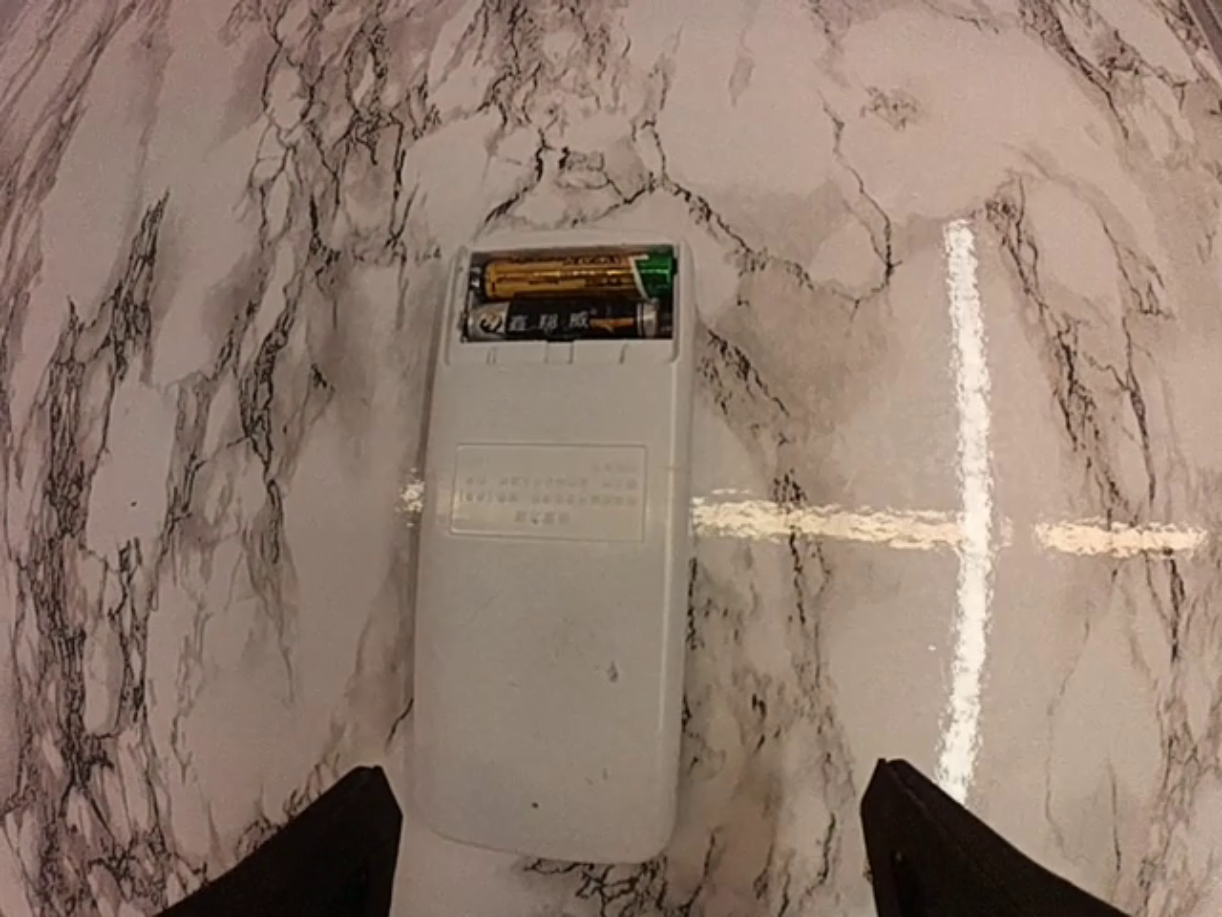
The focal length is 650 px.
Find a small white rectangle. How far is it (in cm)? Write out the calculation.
Pixel: (524, 491)
Edges: (453, 492), (644, 492)
Apparent size = 644 - 453 = 191 px
Actual size ~ 3.8 cm
Distance from the camera = focal length * actual size / apparent size = 650 * 3.8 / 191 = 12.9 cm
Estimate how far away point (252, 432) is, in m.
0.15
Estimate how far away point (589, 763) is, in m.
0.11
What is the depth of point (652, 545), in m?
0.12
